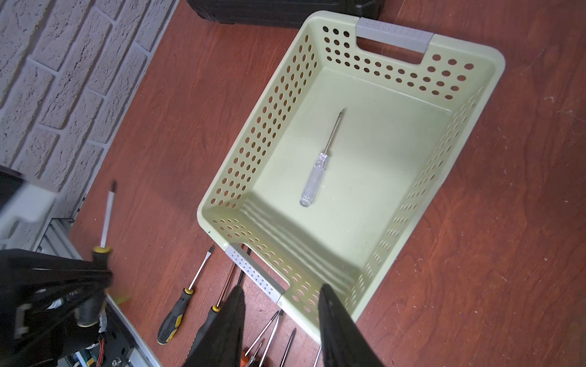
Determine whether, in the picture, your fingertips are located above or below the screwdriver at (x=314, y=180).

below

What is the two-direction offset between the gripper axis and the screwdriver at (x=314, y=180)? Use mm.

right: 39 millimeters, then down: 42 millimeters

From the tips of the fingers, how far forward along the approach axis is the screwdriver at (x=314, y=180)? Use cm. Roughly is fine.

20 centimeters

